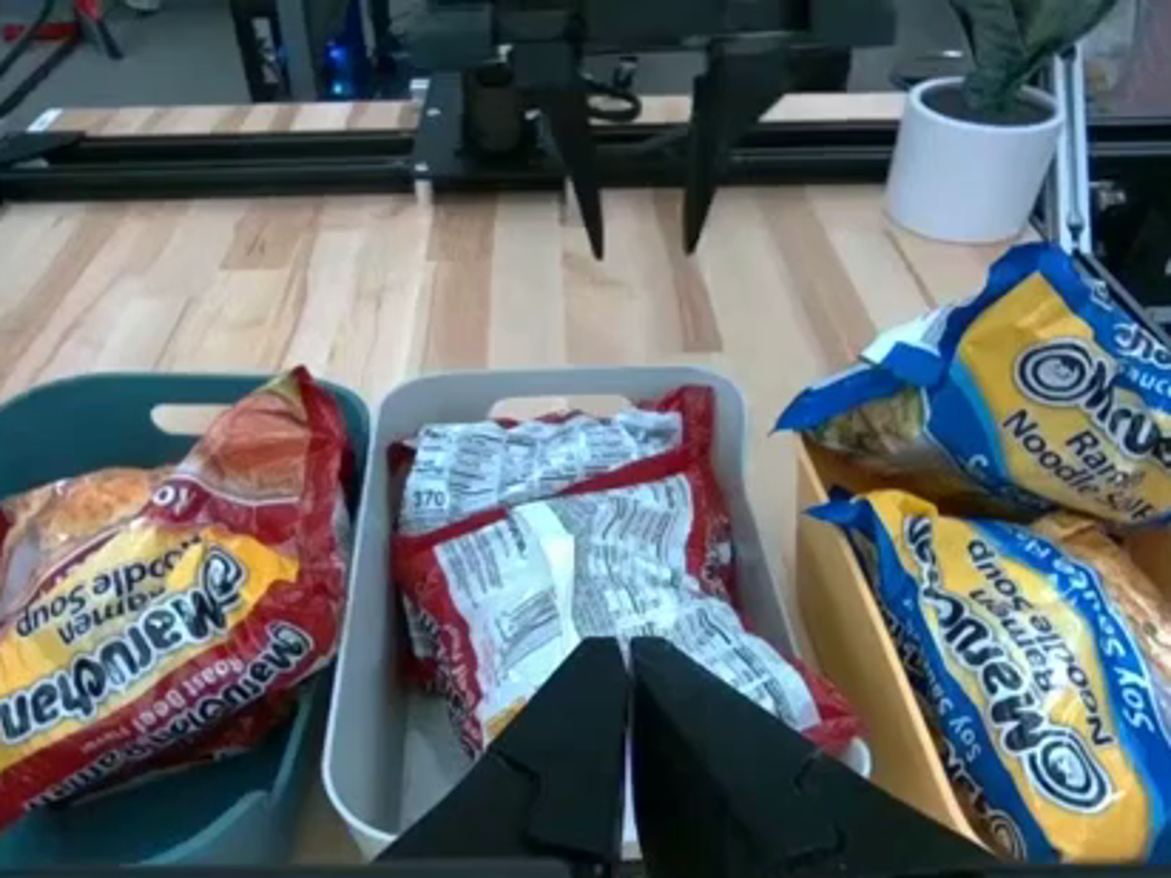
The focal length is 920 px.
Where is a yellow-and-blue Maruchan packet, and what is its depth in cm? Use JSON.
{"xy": [1018, 402], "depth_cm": 26.8}
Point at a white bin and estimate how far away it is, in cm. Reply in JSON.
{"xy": [393, 768], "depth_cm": 30.6}
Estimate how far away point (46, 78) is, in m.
2.868
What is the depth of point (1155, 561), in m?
0.314
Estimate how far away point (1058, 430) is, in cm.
26.9
